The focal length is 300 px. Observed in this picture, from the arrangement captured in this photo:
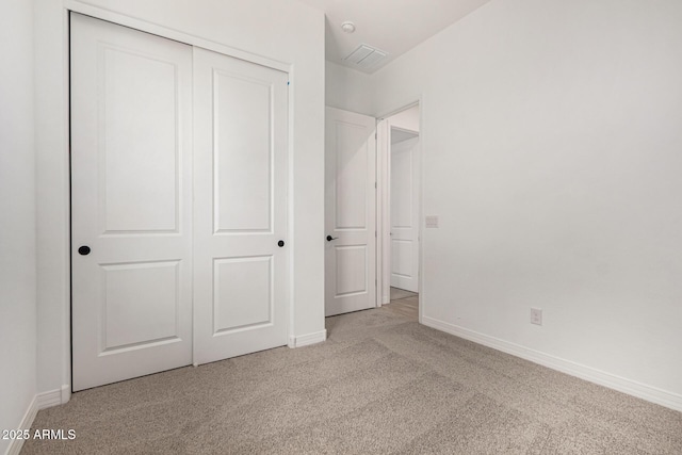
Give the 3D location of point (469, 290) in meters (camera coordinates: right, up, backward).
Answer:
(1.17, -0.57, -2.77)

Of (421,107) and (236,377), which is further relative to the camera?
(421,107)

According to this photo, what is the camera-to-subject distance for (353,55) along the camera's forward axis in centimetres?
342

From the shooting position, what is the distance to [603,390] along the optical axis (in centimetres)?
191

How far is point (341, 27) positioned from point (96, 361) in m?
3.31

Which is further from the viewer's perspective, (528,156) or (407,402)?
(528,156)

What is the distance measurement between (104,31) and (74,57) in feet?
0.83

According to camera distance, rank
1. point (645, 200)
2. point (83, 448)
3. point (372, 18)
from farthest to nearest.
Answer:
point (372, 18), point (645, 200), point (83, 448)

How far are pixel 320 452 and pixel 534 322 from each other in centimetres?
185

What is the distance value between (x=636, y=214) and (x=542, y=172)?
2.01ft

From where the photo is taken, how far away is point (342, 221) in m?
3.56

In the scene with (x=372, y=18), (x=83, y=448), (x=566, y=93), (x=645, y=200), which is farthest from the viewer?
(x=372, y=18)

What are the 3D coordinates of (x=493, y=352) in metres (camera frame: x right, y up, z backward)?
(1.25, -1.02, -2.49)

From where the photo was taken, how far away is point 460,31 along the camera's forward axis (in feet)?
9.27

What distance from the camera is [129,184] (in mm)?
1994

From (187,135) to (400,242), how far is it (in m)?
3.77

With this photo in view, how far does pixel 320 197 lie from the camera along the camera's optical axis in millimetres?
2695

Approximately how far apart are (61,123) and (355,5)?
91.9 inches

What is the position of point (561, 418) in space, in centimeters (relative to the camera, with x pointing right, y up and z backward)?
(118, -102, -163)

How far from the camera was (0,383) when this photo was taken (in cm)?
124

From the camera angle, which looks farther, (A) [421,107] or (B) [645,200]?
(A) [421,107]

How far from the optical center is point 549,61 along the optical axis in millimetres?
2225

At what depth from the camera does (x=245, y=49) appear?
2342 millimetres
